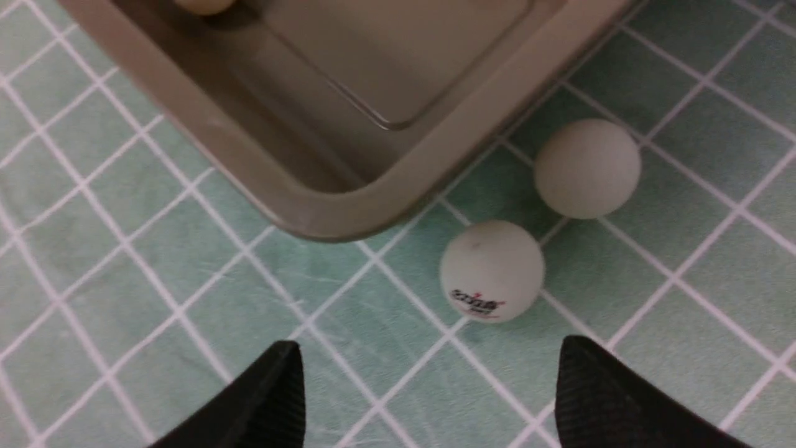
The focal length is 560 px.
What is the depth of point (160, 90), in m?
0.163
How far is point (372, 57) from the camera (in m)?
0.245
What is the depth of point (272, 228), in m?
0.227
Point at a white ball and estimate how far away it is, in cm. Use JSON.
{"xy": [587, 163], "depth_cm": 18.8}
